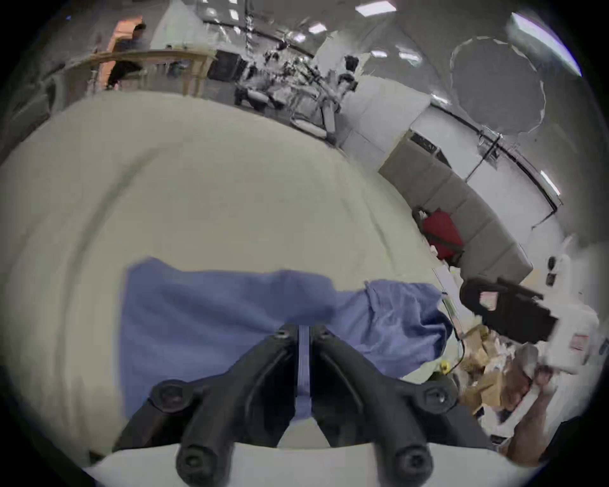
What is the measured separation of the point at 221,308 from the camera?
0.511 ft

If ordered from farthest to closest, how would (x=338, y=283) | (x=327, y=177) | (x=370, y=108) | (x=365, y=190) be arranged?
1. (x=370, y=108)
2. (x=365, y=190)
3. (x=327, y=177)
4. (x=338, y=283)

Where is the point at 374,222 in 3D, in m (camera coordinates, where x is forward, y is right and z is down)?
(0.505, 0.207, -0.065)

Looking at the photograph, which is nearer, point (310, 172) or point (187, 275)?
point (187, 275)

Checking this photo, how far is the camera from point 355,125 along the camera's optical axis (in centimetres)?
275.6

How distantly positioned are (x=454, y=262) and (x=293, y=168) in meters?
0.83

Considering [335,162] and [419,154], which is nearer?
[335,162]

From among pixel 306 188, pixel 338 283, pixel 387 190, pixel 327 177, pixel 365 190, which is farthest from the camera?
pixel 387 190

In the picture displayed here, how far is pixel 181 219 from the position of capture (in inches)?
7.75

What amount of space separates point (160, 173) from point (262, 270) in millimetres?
240

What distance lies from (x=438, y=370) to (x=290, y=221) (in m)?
0.43

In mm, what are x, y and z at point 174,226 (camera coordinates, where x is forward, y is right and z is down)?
(187, -162, -23)

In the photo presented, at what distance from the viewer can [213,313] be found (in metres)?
0.15

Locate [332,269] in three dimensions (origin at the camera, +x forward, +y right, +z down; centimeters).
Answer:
(28.2, 4.4, 4.0)

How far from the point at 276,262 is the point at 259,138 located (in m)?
0.48

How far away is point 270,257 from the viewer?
0.775ft

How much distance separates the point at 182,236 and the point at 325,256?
21.3 cm

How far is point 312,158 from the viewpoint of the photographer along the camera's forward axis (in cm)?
62.2

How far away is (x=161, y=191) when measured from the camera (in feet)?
0.67

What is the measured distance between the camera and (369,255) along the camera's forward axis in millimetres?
367

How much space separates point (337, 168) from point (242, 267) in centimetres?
62.3

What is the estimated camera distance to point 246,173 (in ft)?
1.11
